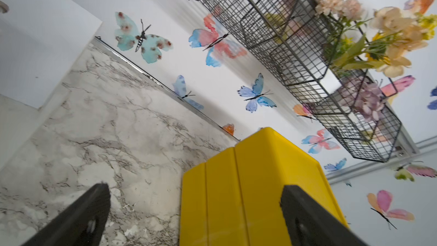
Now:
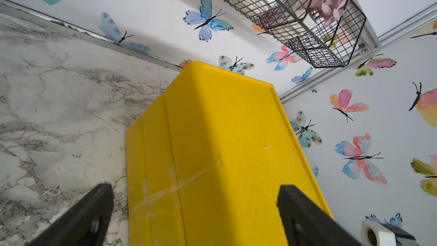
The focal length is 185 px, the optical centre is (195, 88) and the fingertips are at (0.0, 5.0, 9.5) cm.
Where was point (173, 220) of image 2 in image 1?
out of view
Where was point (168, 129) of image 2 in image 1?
[237, 175]
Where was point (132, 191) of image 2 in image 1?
[184, 230]
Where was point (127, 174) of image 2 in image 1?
[180, 213]
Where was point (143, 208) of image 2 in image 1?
[199, 245]
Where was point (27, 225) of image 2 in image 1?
[111, 229]
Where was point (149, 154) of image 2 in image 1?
[212, 195]
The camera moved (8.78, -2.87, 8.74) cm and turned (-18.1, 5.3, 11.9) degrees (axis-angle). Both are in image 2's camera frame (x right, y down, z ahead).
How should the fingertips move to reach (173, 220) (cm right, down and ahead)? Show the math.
In image 1: out of view, so can't triangulate
Depth ≈ 20.7 cm
Right of the camera ≈ -2.5 cm
Down from the camera ≈ 13.8 cm
From the fingertips = (right, down, depth) − fingertips = (-2.5, 13.8, 20.7) − (0.0, 5.0, 9.5) = (-2.5, 8.8, 11.2) cm
If I closed now, would that point be between the fingertips? no
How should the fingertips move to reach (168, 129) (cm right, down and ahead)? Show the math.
In image 1: (237, 175)
Lens distortion: small
Corrected for the turn = (237, 175) rotated by (18.1, -5.3, -11.9) degrees = (226, 103)
Shift in x = 226 − 168 = 58 px
Pixels from centre = 226 − 195 = 31 px
Depth = (focal length × move right − pixels from centre × move ahead) ÷ shift = (185 × 8.78 − 31 × 8.74) ÷ 58 = (1624.3 − 270.94) ÷ 58 = 1353.36 ÷ 58 = 23.3 cm
Right of the camera ≈ -3.4 cm
Down from the camera ≈ 4.8 cm
From the fingertips = (right, down, depth) − fingertips = (-3.4, 4.8, 23.3) − (0.0, 5.0, 9.5) = (-3.4, -0.2, 13.8) cm
If I closed now, would that point be between the fingertips? no
